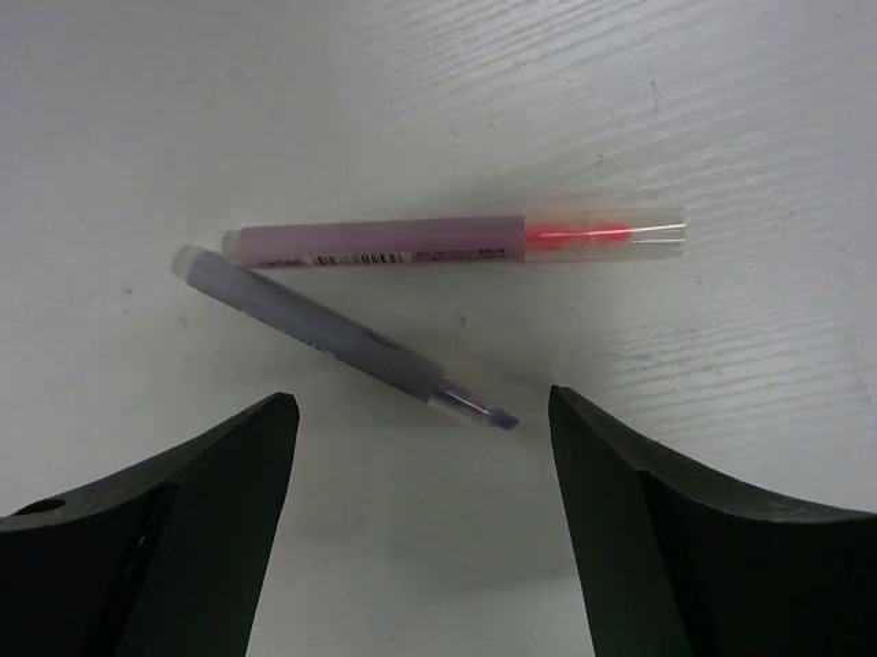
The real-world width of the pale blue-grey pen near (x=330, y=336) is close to one centimetre.
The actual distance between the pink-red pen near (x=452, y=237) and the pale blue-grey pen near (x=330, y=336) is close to four centimetres.
